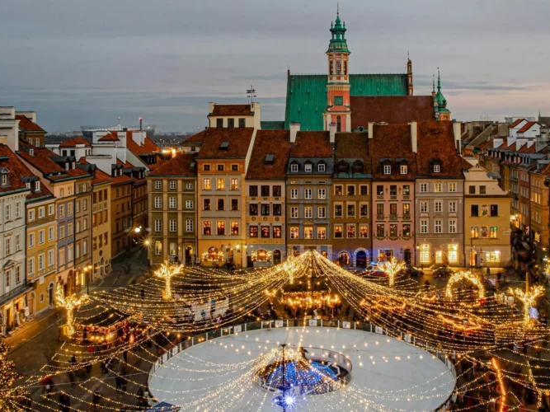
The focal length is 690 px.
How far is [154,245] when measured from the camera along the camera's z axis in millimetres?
66672

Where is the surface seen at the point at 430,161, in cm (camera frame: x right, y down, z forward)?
(1455, -414, 6367)

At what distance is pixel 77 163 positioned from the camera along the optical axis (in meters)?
63.6

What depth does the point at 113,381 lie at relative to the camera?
117 feet

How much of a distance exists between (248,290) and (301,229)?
1451 centimetres

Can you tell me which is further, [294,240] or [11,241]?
[294,240]

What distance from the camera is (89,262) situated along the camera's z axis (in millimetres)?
59615

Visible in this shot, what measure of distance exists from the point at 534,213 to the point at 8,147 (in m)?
50.9

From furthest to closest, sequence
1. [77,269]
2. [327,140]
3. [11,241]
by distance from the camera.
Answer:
[327,140], [77,269], [11,241]

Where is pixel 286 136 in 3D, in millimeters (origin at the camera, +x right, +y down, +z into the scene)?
(1179, -7054, 69415)

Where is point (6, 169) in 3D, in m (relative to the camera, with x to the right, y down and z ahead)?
(-17.56, -2.40, 45.88)

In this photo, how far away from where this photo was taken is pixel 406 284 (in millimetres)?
55214

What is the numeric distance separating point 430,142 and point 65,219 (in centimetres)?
3419

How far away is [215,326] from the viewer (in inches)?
1700

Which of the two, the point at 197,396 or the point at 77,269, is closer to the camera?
the point at 197,396

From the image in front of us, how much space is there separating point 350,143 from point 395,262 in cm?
1544

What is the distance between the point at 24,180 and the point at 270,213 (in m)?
23.9

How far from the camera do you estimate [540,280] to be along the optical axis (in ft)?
184

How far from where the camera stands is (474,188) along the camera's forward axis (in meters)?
62.6

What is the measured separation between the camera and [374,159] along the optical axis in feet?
215

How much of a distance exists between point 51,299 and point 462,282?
3257 centimetres

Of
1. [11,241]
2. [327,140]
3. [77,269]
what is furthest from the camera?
[327,140]

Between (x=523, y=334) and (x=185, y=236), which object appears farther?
(x=185, y=236)
